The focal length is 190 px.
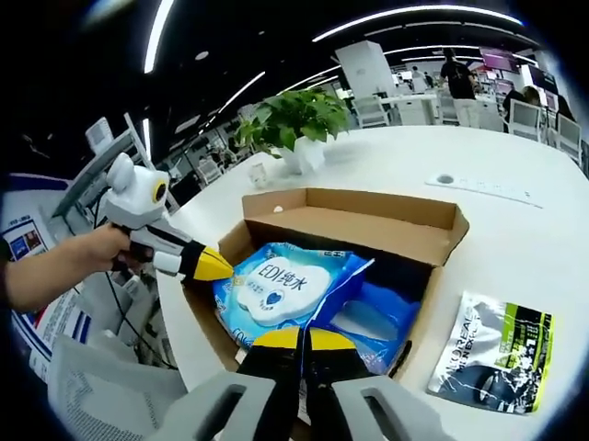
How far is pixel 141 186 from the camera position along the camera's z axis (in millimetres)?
145

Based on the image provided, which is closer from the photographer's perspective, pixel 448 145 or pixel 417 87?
pixel 448 145

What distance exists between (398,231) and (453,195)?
19.7cm

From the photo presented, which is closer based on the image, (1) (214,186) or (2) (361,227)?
(2) (361,227)

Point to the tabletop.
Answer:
(515, 229)

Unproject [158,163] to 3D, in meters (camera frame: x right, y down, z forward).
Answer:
(-4.409, -2.247, 4.450)

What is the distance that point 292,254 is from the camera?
0.21m

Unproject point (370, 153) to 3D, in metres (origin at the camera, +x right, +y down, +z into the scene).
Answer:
(0.229, -0.280, 0.592)

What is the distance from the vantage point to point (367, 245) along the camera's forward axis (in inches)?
6.56

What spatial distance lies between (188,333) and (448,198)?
0.54 metres

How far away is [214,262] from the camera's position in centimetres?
20.2

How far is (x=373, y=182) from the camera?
1.417 ft

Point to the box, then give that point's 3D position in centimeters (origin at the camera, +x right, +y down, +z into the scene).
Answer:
(368,220), at (9.9, -2.3, 28.2)

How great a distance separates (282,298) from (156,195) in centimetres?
17.4

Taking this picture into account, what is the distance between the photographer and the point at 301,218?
0.30 metres

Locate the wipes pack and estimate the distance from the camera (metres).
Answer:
(282,286), 0.168 metres

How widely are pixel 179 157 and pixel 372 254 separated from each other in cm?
652.1

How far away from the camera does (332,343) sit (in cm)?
8.4

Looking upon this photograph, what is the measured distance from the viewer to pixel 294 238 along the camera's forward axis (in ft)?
0.78

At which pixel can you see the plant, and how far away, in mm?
[294,119], 505 mm

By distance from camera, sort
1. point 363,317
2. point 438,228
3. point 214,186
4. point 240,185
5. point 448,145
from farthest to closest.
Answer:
point 214,186 → point 240,185 → point 448,145 → point 438,228 → point 363,317
